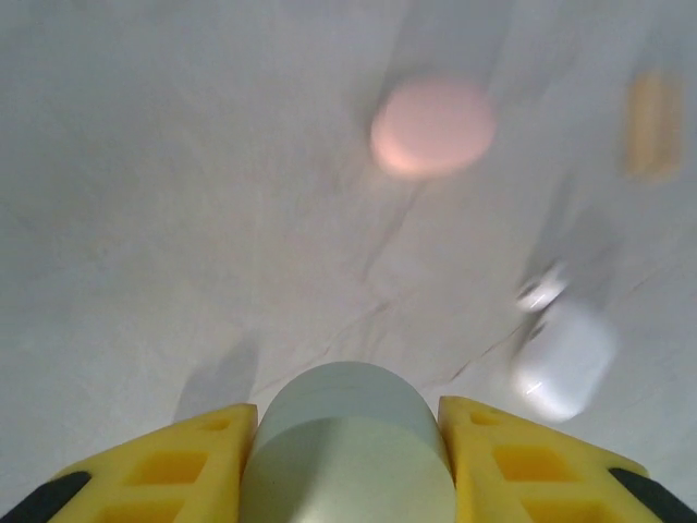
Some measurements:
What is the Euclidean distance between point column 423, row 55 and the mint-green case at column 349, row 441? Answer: approximately 21.5 centimetres
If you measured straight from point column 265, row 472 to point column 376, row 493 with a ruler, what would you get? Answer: approximately 1.8 centimetres
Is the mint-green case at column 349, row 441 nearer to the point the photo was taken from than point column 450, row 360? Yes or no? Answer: yes
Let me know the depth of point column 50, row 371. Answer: approximately 16.1 centimetres
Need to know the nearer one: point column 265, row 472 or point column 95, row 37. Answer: point column 265, row 472
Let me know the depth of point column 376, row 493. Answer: approximately 6.6 centimetres
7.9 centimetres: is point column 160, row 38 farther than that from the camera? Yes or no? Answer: yes
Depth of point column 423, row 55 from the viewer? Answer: approximately 22.5 centimetres
